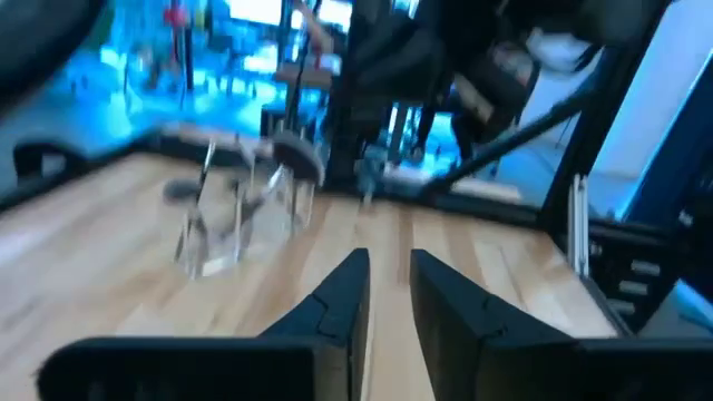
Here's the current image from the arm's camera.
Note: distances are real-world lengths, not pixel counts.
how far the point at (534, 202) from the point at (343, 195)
~364 mm
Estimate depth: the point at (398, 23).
~266 mm
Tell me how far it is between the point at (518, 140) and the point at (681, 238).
~351 mm
